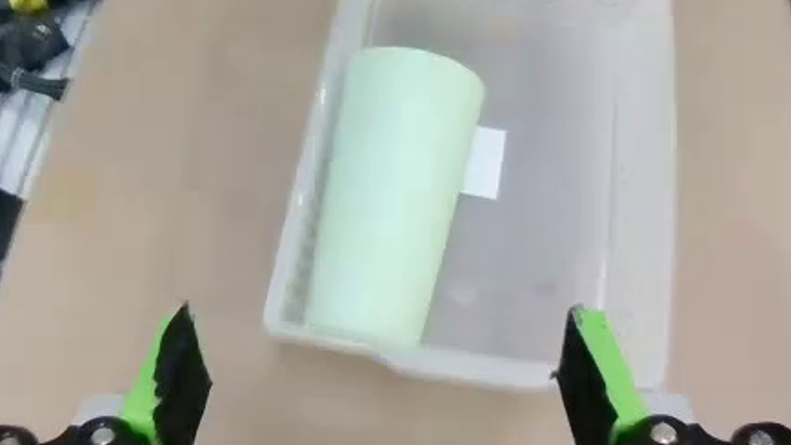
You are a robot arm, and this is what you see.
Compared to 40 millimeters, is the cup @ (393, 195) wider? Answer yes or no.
yes
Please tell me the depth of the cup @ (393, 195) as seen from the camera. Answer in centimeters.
roughly 33.3 centimeters
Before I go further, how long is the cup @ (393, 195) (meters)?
roughly 0.154 meters
